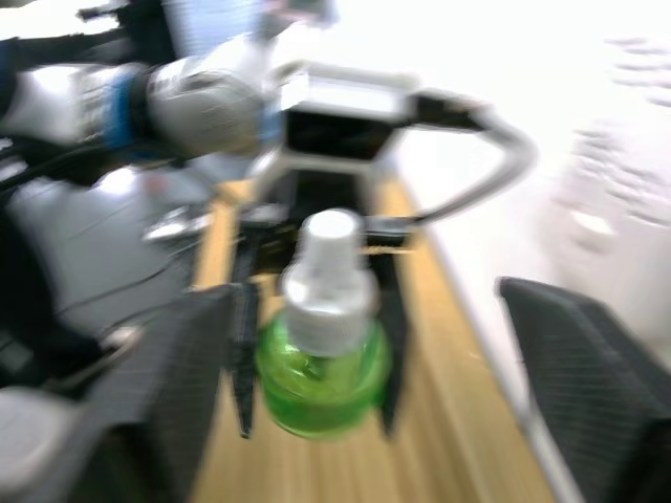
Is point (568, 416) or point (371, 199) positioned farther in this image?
point (371, 199)

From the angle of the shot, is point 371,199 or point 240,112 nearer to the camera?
point 371,199

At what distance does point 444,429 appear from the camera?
0.34m

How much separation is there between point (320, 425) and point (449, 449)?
0.742ft

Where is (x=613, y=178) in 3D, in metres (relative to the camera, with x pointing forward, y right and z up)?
(0.209, 0.143, 0.038)

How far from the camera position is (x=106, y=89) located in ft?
0.92

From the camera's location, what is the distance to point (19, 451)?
36.1 cm

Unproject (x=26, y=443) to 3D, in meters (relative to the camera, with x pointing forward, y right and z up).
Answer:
(0.366, -0.279, -0.172)

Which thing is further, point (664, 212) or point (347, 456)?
point (347, 456)

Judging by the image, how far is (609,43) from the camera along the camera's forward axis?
23.4 cm

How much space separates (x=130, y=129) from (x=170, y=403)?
26.5 centimetres

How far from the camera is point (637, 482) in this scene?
62mm

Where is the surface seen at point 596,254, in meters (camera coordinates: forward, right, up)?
(0.228, 0.146, -0.001)

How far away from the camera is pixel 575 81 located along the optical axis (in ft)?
0.86

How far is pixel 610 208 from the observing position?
0.21 metres

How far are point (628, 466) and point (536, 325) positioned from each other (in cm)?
3.1

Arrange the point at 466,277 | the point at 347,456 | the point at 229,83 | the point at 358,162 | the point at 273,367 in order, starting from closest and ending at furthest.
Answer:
the point at 273,367, the point at 358,162, the point at 229,83, the point at 347,456, the point at 466,277

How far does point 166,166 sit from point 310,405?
242 mm

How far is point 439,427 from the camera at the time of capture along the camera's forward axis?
1.113 ft

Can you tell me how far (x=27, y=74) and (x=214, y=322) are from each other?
0.31m

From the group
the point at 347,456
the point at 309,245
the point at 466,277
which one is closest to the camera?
the point at 309,245

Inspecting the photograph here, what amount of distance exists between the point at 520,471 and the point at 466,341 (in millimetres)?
128

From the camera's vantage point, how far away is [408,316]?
17.2cm
